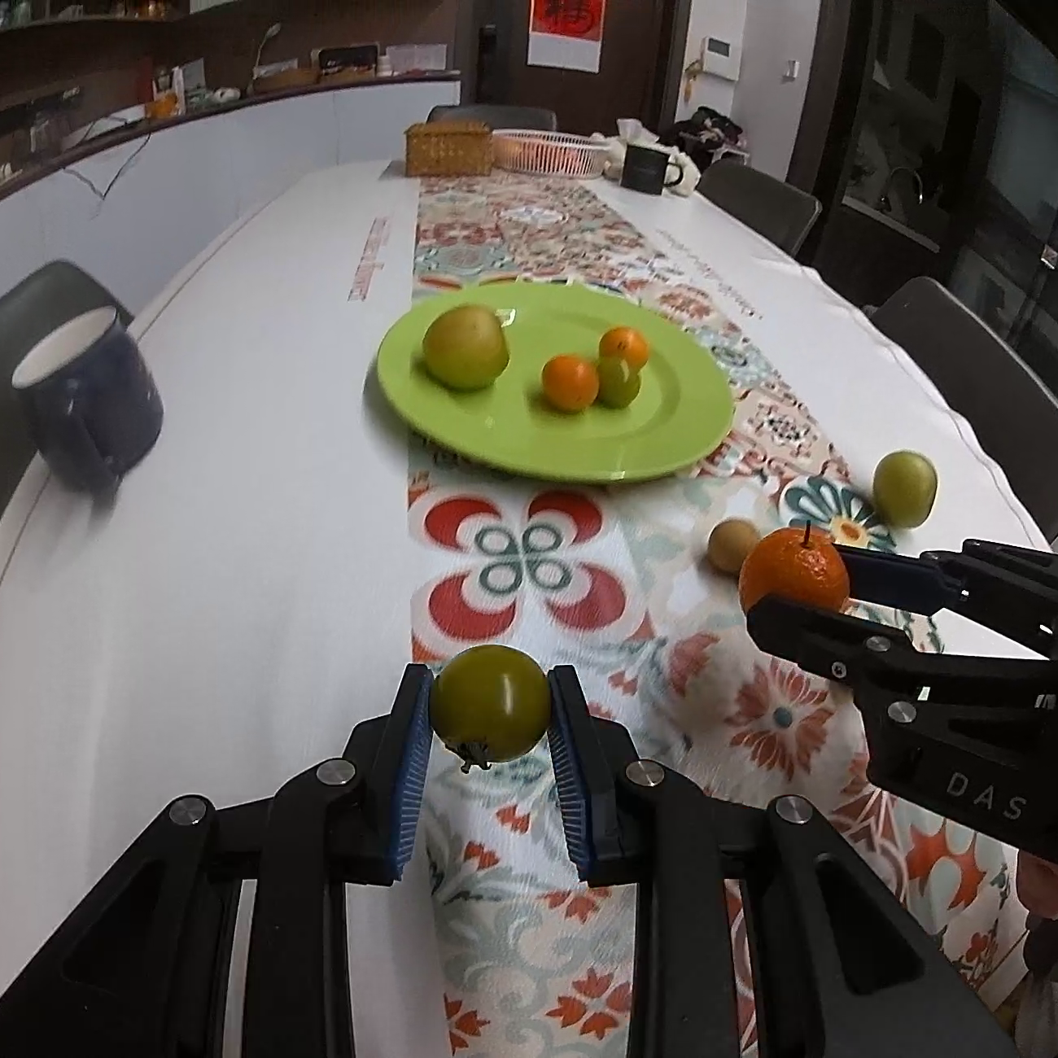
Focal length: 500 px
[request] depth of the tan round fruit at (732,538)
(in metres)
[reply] 0.206
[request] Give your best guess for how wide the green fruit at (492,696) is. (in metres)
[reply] 0.027
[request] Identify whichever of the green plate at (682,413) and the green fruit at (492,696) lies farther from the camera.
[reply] green plate
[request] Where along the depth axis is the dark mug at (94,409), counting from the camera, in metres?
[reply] 0.202
